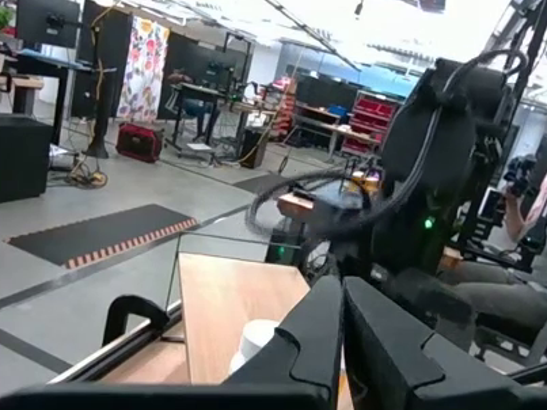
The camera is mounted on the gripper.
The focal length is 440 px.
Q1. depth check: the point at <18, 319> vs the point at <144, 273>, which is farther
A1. The point at <144, 273>

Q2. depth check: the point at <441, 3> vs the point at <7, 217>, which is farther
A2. The point at <441, 3>

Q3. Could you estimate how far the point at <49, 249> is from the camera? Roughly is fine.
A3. 2.8m

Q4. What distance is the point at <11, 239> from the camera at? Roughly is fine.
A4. 2.8m

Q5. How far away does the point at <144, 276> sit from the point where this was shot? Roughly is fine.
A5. 2.7m

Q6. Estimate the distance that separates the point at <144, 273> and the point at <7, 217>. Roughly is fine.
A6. 1.1m

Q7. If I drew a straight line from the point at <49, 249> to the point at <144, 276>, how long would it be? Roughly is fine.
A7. 0.6m

